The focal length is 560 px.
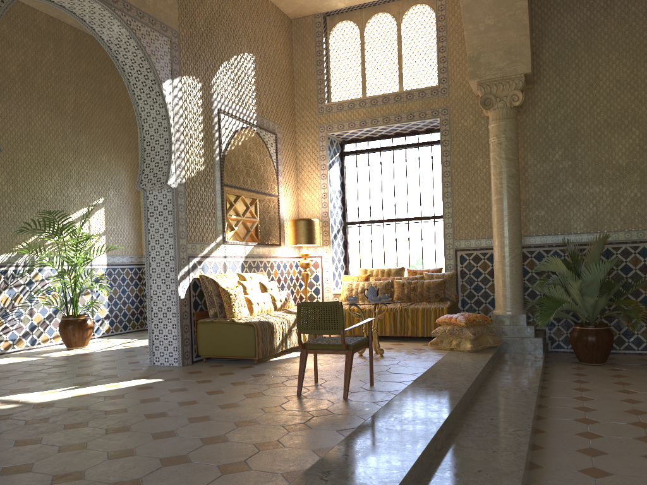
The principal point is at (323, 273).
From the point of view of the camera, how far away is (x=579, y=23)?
11.7m

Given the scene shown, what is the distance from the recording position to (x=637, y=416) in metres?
7.00

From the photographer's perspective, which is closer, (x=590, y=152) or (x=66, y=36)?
(x=590, y=152)

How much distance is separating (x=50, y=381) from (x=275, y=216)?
20.4 feet

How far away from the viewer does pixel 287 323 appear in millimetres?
10586

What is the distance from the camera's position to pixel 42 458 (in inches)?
200

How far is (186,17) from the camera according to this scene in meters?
10.2

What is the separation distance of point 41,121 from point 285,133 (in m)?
5.76

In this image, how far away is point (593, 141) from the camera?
11.6m

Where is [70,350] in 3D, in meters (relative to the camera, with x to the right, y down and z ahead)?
(-5.60, 1.71, 12.38)

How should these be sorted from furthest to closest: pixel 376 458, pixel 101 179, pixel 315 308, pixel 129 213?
pixel 129 213, pixel 101 179, pixel 315 308, pixel 376 458

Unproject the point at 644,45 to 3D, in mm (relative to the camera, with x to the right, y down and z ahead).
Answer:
(6434, -4567, 11203)

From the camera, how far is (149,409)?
674cm

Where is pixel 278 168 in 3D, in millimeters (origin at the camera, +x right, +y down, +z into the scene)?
(-1063, -2519, 13356)

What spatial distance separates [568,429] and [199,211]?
7072mm

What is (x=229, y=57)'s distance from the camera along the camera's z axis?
11.5 m

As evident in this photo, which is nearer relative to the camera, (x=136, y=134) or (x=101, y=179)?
(x=101, y=179)

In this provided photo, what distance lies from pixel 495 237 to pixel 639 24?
5.07 meters

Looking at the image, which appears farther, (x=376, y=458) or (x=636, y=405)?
(x=636, y=405)

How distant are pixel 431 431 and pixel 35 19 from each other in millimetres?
13313

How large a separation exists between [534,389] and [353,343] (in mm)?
2738

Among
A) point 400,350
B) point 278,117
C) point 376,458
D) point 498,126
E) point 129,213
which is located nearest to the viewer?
point 376,458

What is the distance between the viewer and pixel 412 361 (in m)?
9.41
